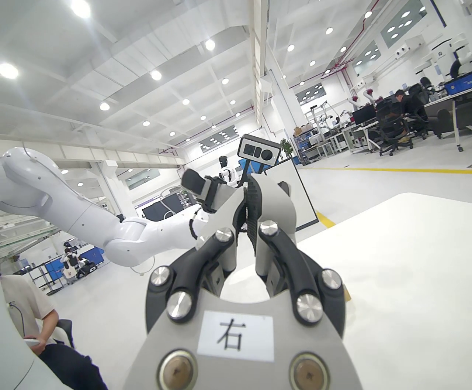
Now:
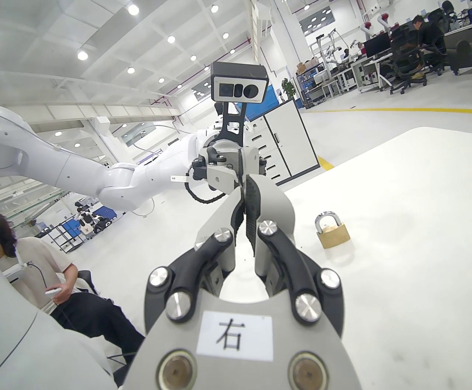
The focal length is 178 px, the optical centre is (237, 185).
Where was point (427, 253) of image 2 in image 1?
[420, 311]
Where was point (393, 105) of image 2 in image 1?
[383, 166]
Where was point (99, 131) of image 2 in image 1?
[105, 173]
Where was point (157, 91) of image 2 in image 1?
[166, 142]
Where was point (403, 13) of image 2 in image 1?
[386, 86]
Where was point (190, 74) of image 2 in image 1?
[199, 130]
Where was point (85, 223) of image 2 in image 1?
[70, 266]
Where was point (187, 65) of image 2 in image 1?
[197, 123]
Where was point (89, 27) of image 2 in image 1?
[115, 85]
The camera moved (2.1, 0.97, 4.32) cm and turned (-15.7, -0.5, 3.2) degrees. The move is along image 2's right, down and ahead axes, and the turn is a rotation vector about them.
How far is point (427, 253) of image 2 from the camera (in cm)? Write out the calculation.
Same point in image 1: (420, 311)
Lens distortion: too large to triangulate
Depth ≈ 19.1 cm
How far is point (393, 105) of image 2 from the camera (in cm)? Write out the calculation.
Same point in image 1: (383, 166)
Lens distortion: too large to triangulate
Depth ≈ 269.6 cm
